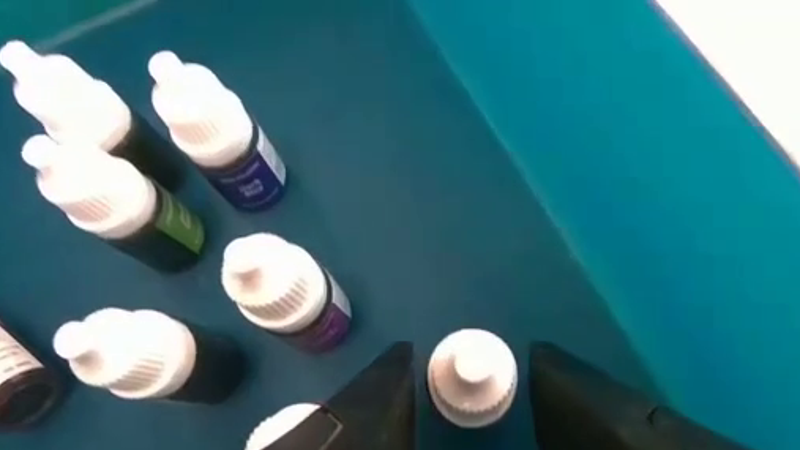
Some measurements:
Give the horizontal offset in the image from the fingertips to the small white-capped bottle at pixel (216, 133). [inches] 2.3 inches left.
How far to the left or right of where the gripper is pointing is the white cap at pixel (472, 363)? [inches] 0.1 inches left.
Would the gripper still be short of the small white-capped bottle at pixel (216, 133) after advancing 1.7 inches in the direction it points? Nope.
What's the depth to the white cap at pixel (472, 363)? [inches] About 3.9 inches.
